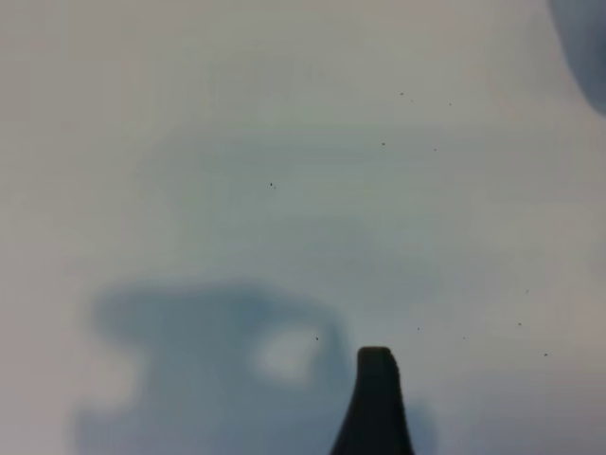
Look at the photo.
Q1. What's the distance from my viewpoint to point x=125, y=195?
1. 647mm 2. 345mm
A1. 2.

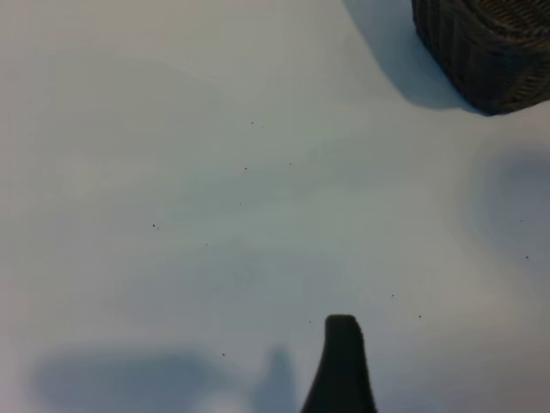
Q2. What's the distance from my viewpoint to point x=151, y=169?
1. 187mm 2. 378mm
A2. 2.

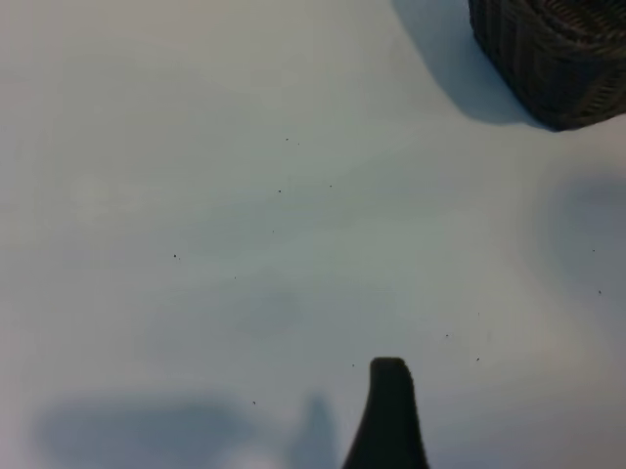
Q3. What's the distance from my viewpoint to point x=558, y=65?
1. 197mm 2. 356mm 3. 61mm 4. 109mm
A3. 2.

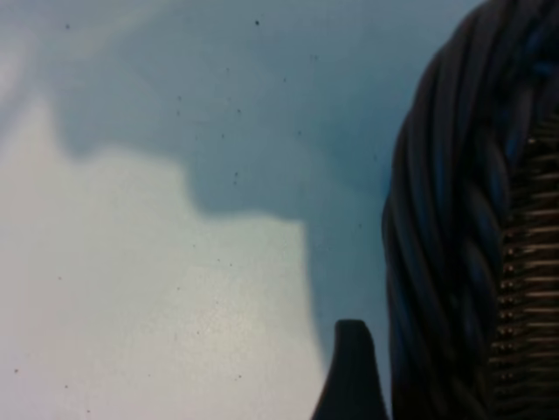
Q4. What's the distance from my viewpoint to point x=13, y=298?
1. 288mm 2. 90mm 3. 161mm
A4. 3.

